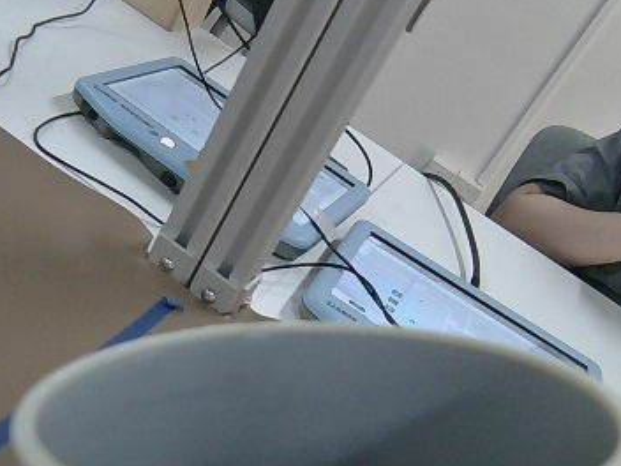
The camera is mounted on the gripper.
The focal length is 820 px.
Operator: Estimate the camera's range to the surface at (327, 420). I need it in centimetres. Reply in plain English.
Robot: The estimated depth of the surface at (327, 420) from the camera is 15.8 cm.
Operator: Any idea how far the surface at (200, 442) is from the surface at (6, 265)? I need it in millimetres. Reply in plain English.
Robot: The direct distance between the surface at (200, 442) and the surface at (6, 265) works out to 328 mm.
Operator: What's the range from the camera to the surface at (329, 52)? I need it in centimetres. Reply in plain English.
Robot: From the viewpoint of this photo, the surface at (329, 52) is 42.6 cm away.
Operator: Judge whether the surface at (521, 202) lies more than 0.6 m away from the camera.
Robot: Yes.
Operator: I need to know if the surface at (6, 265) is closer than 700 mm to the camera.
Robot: Yes.
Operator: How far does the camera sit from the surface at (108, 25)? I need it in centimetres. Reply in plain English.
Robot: The surface at (108, 25) has a depth from the camera of 106.2 cm.
